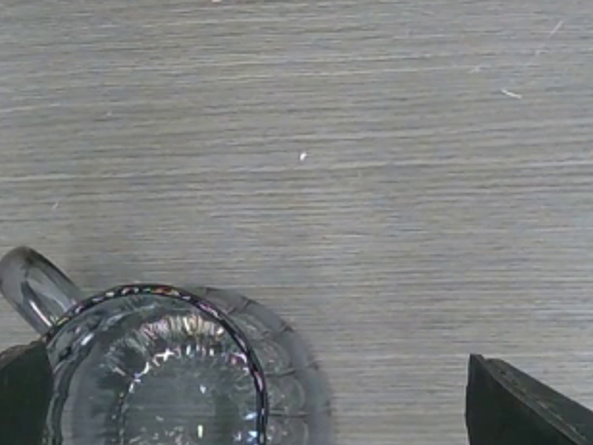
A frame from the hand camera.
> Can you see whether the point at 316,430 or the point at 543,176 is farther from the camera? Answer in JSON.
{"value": "point at 543,176"}
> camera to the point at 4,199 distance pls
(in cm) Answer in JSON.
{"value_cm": 34}
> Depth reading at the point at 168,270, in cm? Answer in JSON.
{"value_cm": 32}
